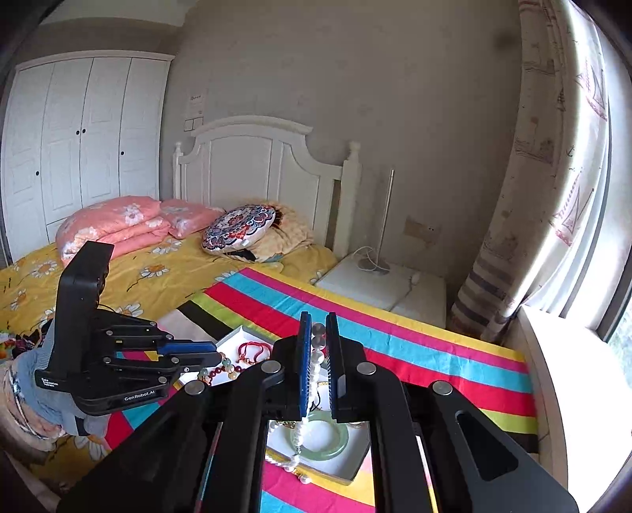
**I want the one farther from the camera, the point at (461, 229) or the point at (267, 307).**
The point at (461, 229)

**I want the one farther from the camera, the point at (416, 182) or the point at (238, 450).**
The point at (416, 182)

**I want the one farther from the camera, the point at (141, 211) or the point at (177, 416).**
The point at (141, 211)

**I'd like the distance from the camera to the point at (303, 110). Use centimetres. Roughly is fine. Don't use digits.**
One hundred twelve centimetres

